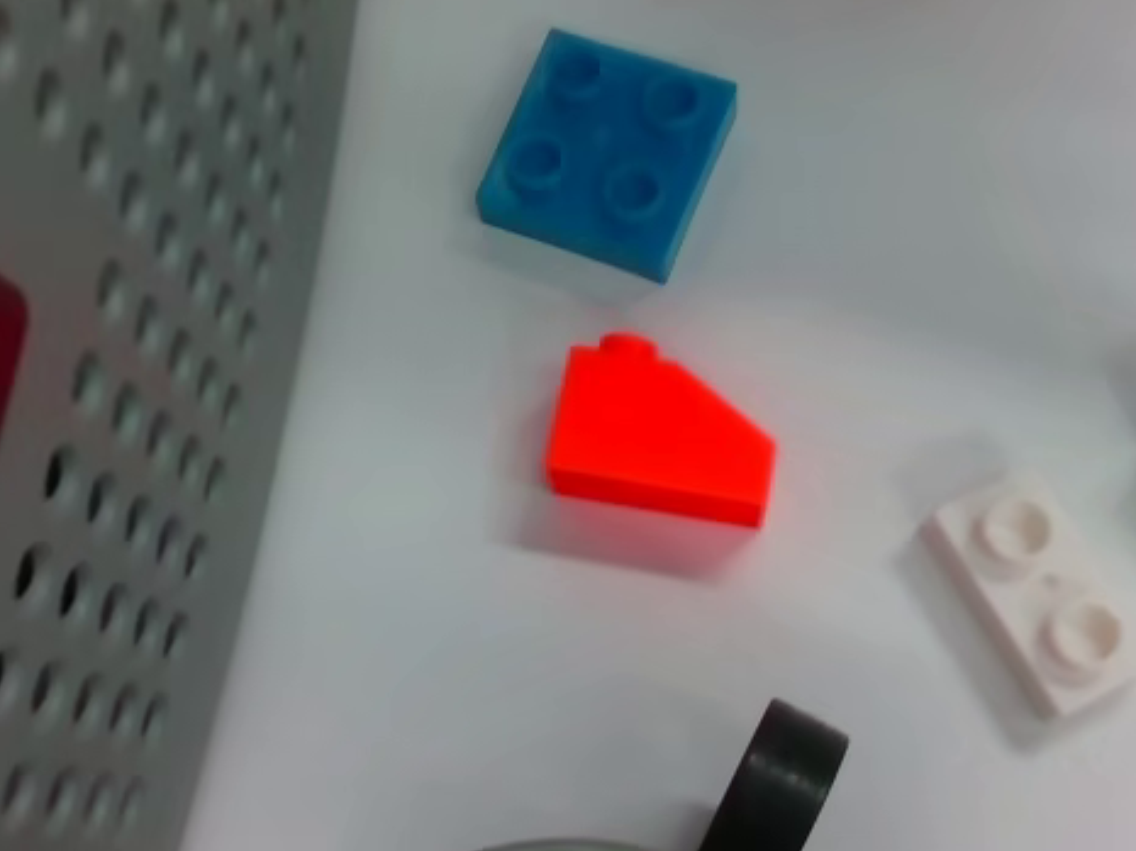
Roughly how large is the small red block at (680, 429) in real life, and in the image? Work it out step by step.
True span ≈ 3.1 cm
Opposite edges: (558, 407), (773, 447)
Span in the image = √((773 − 558)² + (447 − 407)²) = 219 px
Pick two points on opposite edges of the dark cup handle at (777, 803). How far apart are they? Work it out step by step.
True span ≈ 1.0 cm
Opposite edges: (731, 781), (814, 822)
Span in the image = √((814 − 731)² + (822 − 781)²) = 93 px
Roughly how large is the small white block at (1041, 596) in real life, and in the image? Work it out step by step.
True span ≈ 3.1 cm
Opposite edges: (973, 493), (1106, 694)
Span in the image = √((1106 − 973)² + (694 − 493)²) = 241 px
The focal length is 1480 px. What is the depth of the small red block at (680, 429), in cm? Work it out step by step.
Distance from the camera = focal length × true span / span in the image = 1480 × 3.1 / 219 = 20.9 cm
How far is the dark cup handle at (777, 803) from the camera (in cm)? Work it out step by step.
Distance from the camera = focal length × true span / span in the image = 1480 × 1.0 / 93 = 15.9 cm
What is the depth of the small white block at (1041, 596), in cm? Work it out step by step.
Distance from the camera = focal length × true span / span in the image = 1480 × 3.1 / 241 = 19.0 cm
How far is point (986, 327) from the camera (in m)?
0.22
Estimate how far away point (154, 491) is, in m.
0.17
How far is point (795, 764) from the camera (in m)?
0.17
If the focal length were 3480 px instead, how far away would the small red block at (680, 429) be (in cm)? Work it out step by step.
Distance from the camera = focal length × true span / span in the image = 3480 × 3.1 / 219 = 49.3 cm
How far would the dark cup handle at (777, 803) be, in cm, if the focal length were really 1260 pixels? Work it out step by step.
Distance from the camera = focal length × true span / span in the image = 1260 × 1.0 / 93 = 13.5 cm
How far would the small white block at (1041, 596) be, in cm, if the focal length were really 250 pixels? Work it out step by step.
Distance from the camera = focal length × true span / span in the image = 250 × 3.1 / 241 = 3.2 cm
